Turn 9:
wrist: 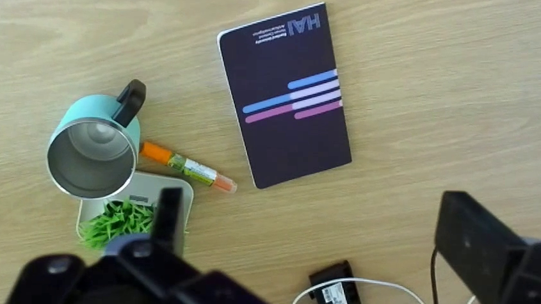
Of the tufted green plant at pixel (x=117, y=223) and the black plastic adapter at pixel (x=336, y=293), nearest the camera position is the tufted green plant.
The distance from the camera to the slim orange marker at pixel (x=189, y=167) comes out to 57.4 cm.
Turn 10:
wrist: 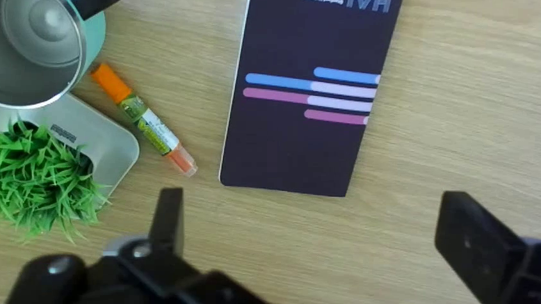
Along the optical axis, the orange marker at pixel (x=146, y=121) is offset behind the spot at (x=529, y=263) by 29.0 cm.
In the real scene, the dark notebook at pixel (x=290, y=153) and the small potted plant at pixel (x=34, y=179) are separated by 22.7 cm, point to point.
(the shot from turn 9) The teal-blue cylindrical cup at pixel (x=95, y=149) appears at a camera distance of 55.6 cm.
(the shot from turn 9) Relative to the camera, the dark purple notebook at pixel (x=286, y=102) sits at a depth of 57.7 cm.
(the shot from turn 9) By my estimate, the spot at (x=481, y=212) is 14.5 cm from the camera.
